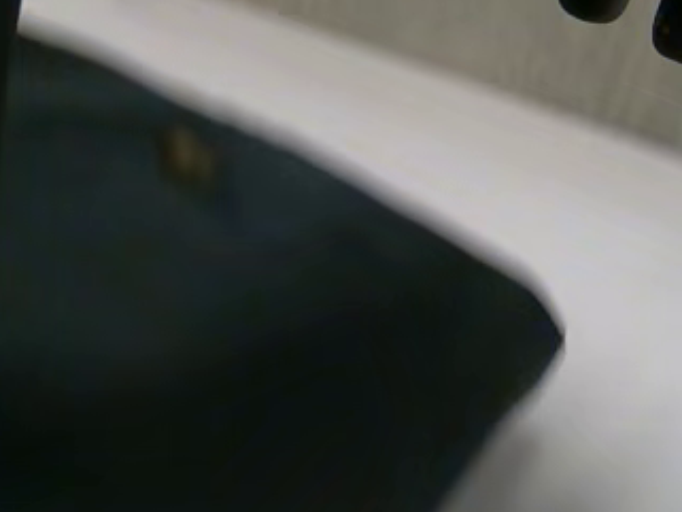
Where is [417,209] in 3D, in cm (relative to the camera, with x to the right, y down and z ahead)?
(4.4, -2.7, 48.2)

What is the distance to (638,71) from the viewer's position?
2.062 ft

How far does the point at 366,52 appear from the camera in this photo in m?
0.752

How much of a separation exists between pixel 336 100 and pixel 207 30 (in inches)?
6.92

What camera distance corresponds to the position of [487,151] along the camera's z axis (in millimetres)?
573

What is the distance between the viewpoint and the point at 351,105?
615mm

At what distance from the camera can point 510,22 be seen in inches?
26.66

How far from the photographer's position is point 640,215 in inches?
20.47

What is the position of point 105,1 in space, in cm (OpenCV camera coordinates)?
(-22.0, -23.7, 77.5)

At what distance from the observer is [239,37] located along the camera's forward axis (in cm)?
72.8

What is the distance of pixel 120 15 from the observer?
2.390 feet
